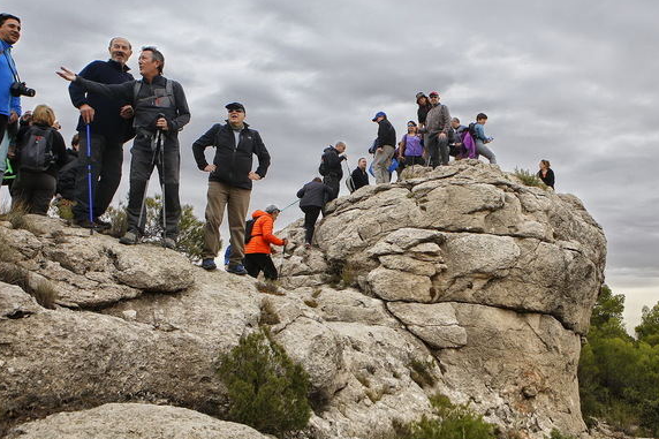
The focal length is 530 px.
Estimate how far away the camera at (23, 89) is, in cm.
722.3
